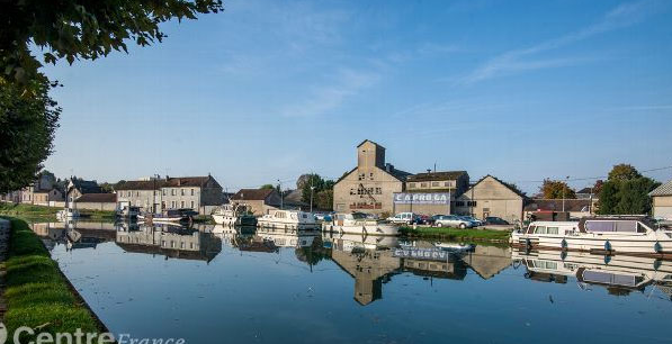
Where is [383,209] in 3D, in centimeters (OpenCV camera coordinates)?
(705, 563, 7052)

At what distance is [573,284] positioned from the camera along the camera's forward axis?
20938 millimetres

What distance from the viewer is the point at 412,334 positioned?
492 inches

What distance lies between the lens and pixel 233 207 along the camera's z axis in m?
67.4

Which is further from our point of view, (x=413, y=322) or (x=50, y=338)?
(x=413, y=322)

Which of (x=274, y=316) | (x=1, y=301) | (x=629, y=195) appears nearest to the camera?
(x=1, y=301)

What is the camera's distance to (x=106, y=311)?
14366mm

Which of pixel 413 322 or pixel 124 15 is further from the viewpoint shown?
pixel 413 322

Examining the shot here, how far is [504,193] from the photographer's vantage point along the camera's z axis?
6284 centimetres

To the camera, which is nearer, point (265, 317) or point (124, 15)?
point (124, 15)

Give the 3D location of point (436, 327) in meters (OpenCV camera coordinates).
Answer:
(2.79, 4.35, 13.23)

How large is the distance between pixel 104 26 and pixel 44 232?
4996 centimetres

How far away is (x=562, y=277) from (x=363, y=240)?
2291cm

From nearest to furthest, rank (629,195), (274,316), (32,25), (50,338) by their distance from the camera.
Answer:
(32,25), (50,338), (274,316), (629,195)

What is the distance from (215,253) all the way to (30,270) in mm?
15975

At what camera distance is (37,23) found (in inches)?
166

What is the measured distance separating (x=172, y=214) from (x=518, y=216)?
48.3m

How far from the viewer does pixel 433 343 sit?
1175 centimetres

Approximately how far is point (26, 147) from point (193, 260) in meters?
11.7

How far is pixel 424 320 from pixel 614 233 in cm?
2548

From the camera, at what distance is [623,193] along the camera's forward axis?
55.6 metres

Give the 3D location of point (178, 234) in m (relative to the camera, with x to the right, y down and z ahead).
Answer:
(-15.94, 6.33, 47.85)

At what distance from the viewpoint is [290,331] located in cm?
1265
